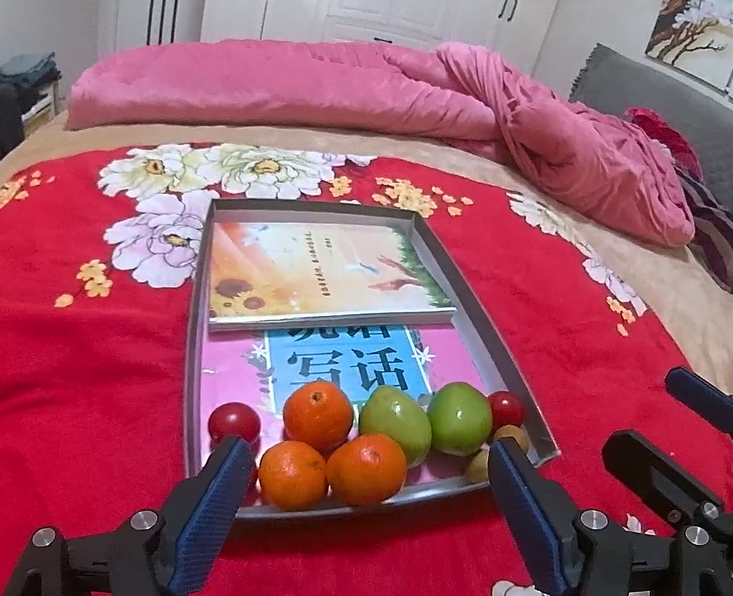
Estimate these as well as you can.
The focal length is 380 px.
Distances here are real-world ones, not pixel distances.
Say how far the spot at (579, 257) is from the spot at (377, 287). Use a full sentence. The spot at (579, 257) and the spot at (377, 287) are 32.4 cm apart.
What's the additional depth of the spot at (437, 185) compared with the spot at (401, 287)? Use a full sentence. With the spot at (401, 287) set to zero depth, the spot at (437, 185) sits at 18.9 cm.
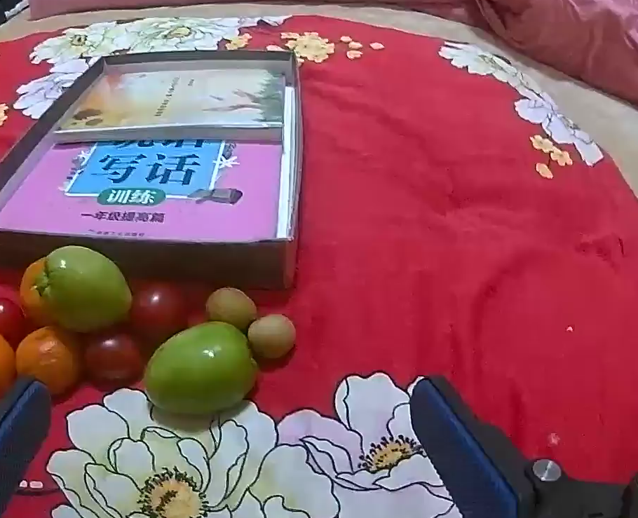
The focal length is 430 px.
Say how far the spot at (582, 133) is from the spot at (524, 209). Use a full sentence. The spot at (582, 133) and the spot at (524, 209) are 18.0 cm apart.
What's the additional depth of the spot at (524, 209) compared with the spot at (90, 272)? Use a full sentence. With the spot at (90, 272) set to zero depth, the spot at (524, 209) sits at 12.3 cm.
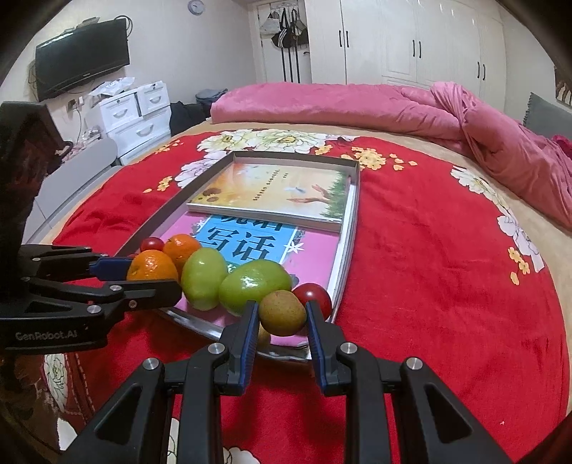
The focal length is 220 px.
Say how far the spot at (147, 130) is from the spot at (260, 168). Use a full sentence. The spot at (147, 130) and the spot at (260, 168) are 136.0 cm apart.
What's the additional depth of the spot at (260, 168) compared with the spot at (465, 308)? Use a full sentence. With the spot at (465, 308) set to zero depth, the spot at (260, 168) sits at 19.7 cm.
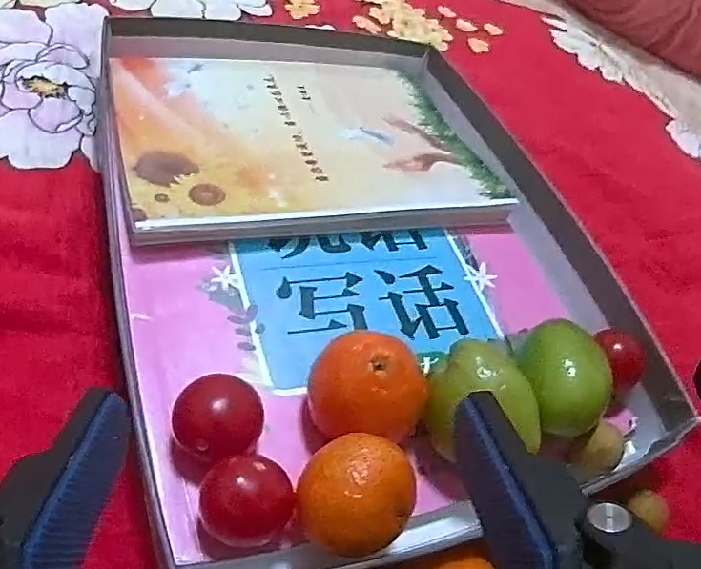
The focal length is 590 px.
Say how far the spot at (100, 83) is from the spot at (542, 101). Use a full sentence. The spot at (100, 83) and the spot at (542, 101) are 32.1 cm apart.
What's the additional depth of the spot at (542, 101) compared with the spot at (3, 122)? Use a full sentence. With the spot at (3, 122) set to zero depth, the spot at (542, 101) sits at 17.9 cm.
